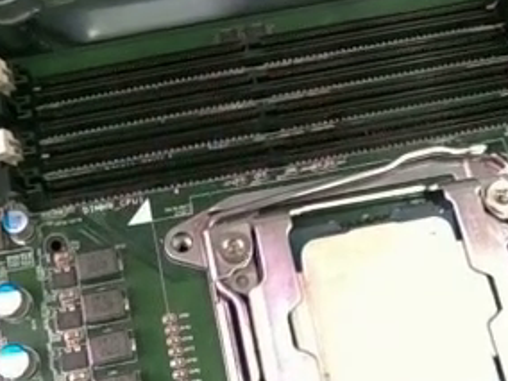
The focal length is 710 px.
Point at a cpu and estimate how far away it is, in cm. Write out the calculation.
Location: (401, 315)
Edges: (311, 332), (494, 296)
Apparent size = sqrt((494 - 311)**2 + (332 - 296)**2) = 187 px
True size ~ 4.5 cm
Distance from the camera = focal length * true size / apparent size = 710 * 4.5 / 187 = 17.1 cm
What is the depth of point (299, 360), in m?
0.167
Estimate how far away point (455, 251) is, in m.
0.173
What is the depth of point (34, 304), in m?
0.179
